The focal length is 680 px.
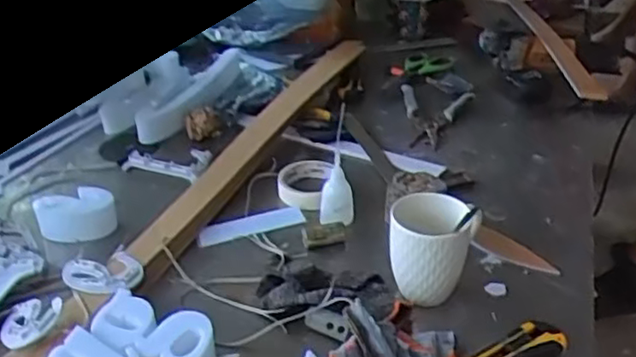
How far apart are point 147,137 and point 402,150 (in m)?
0.387

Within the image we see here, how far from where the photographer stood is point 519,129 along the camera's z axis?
3.578ft

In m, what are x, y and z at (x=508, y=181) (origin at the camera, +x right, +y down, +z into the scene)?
(0.269, 0.004, 0.956)

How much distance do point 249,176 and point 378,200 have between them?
0.184m

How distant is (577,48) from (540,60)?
2.87 inches

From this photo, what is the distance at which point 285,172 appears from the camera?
36.35 inches

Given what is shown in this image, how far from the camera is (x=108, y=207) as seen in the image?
2.748 ft

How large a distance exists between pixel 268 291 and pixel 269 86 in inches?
18.41

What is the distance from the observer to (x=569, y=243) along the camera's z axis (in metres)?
0.829

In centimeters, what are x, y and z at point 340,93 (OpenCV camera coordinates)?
(3.8, -14.2, 113.2)

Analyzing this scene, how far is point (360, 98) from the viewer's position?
1.148 metres

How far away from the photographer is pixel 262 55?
4.301 feet

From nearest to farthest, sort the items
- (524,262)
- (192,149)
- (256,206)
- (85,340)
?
(85,340) < (524,262) < (256,206) < (192,149)

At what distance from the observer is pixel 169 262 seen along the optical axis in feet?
2.523

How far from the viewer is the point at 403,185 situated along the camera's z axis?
2.747 feet

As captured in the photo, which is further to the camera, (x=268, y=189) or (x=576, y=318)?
(x=268, y=189)

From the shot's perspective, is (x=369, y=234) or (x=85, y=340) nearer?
(x=85, y=340)

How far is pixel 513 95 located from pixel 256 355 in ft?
2.337

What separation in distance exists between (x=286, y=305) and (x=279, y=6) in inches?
26.38

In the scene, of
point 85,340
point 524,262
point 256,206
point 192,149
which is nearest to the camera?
point 85,340

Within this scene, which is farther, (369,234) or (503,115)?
(503,115)

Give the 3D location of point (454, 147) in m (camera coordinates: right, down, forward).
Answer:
(0.209, -0.048, 1.035)

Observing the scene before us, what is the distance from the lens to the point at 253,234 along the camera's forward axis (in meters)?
0.820
